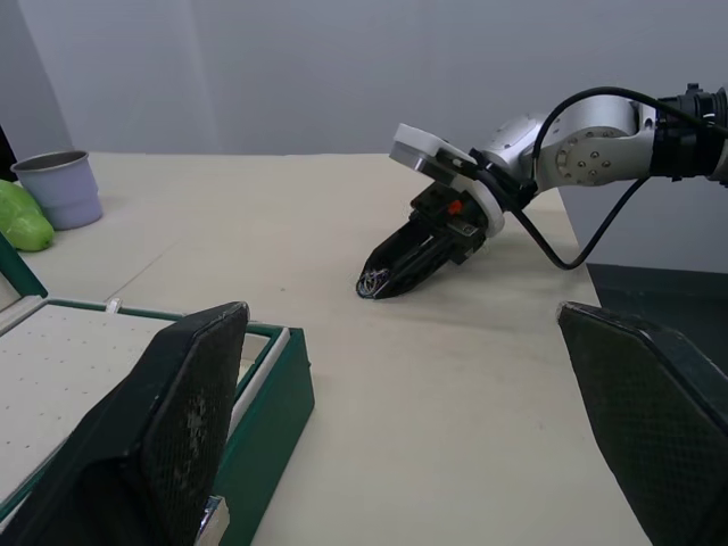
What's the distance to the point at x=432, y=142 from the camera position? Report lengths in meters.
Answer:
0.302 meters
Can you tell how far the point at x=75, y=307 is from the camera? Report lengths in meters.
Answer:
0.262 meters
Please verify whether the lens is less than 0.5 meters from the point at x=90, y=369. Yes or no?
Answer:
Yes
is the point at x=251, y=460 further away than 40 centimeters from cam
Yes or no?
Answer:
No
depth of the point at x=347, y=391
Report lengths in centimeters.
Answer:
26.9 centimeters
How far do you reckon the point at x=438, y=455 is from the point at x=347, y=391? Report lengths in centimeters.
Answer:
6.7 centimeters
